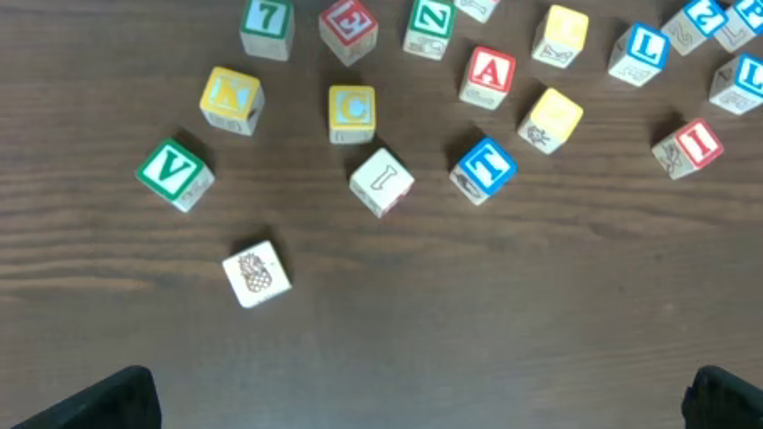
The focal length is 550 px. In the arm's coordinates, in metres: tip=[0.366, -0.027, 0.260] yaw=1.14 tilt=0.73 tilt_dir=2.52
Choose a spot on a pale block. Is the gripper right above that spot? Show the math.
Pale block: at (382, 180)
Where the gripper would land: (345, 361)
Gap right in the image ≈ 0.018 m
Gap up in the image ≈ 0.112 m
Image right, in the arm's axes = (cos(yaw), sin(yaw)) = (cos(1.14), sin(1.14)) = (0.418, 0.909)
Image up, in the arm's axes = (-sin(yaw), cos(yaw)) = (-0.909, 0.418)
Move = gap right * image right + gap up * image up = 0.018 * (0.418, 0.909) + 0.112 * (-0.909, 0.418) = (-0.094, 0.063) m
Target = tip + move = (0.366, -0.027) + (-0.094, 0.063) = (0.272, 0.036) m
Distance to move = sqrt((-0.094)^2 + 0.063^2) = 0.113 m
Lined up (within 0.02 m)? 0.113 >= 0.02, so no
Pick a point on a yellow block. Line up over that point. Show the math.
Yellow block: at (232, 88)
Where the gripper would land: (345, 361)
Gap right in the image ≈ -0.079 m
Gap up in the image ≈ 0.167 m
Image right, in the arm's axes = (cos(yaw), sin(yaw)) = (cos(1.14), sin(1.14)) = (0.418, 0.909)
Image up, in the arm's axes = (-sin(yaw), cos(yaw)) = (-0.909, 0.418)
Move = gap right * image right + gap up * image up = -0.079 * (0.418, 0.909) + 0.167 * (-0.909, 0.418) = (-0.185, -0.002) m
Target = tip + move = (0.366, -0.027) + (-0.185, -0.002) = (0.181, -0.029) m
Distance to move = sqrt((-0.185)^2 + (-0.002)^2) = 0.185 m
Lined up already (within 0.02 m)? 0.185 >= 0.02, so no
